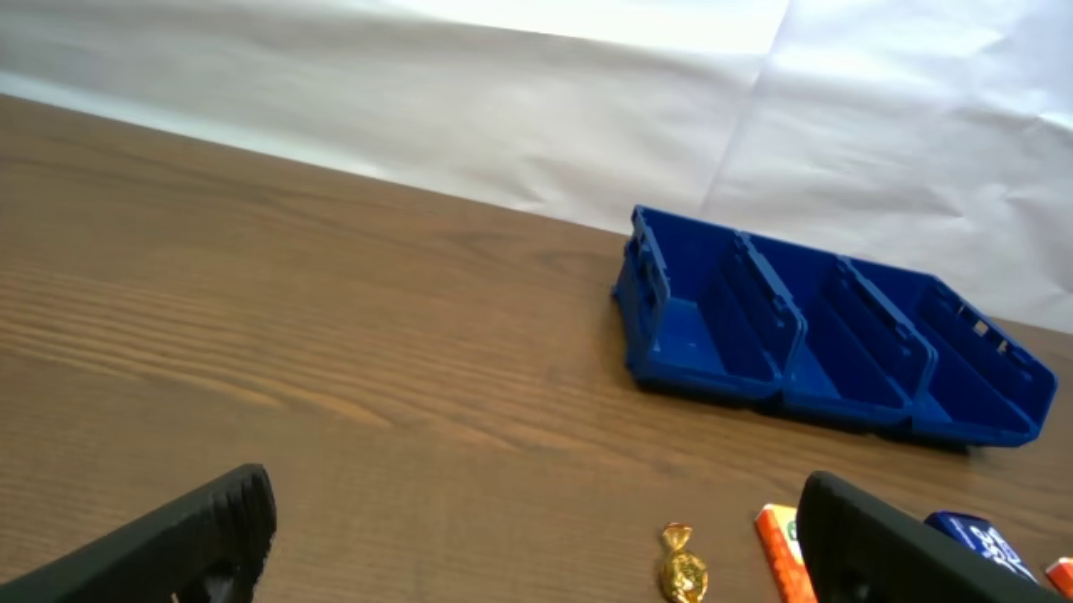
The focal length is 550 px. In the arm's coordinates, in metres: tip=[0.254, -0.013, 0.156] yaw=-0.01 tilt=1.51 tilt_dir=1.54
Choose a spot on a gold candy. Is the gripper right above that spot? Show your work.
Gold candy: pixel (683, 572)
Spot straight below the gripper: below the image
Error right in the image: about 0.111 m
Error up in the image: about 0.102 m
Image right, in the arm's axes = (cos(yaw), sin(yaw)) = (cos(-0.01), sin(-0.01)) = (1.000, -0.010)
Image up, in the arm's axes = (-sin(yaw), cos(yaw)) = (0.010, 1.000)
Move = error right * image right + error up * image up = 0.111 * (1.000, -0.010) + 0.102 * (0.010, 1.000) = (0.112, 0.101) m
New position = tip + move = (0.254, -0.013) + (0.112, 0.101) = (0.366, 0.088) m
Length of the move = sqrt(0.112^2 + 0.101^2) = 0.151 m
Lined up (within 0.02 m)? 0.151 >= 0.02, so no
